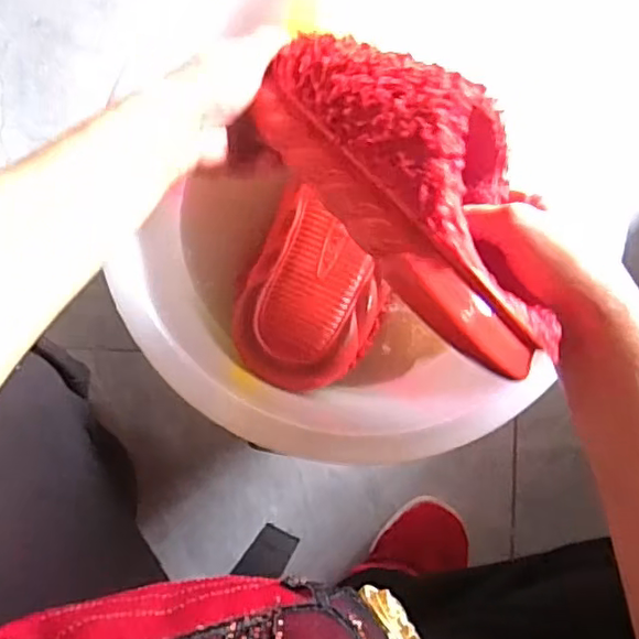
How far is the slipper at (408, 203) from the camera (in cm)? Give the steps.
Edge pixels: (286, 45), (558, 356)
Real size across the line of sight ≈ 21.9 cm
Size in pixels = √((558 − 286)² + (356 − 45)²) = 413 px
Focal length ≈ 650 px
Distance from the camera = focal length × real size ÷ size in pixels = 650 × 21.9 ÷ 413 = 34.5 cm
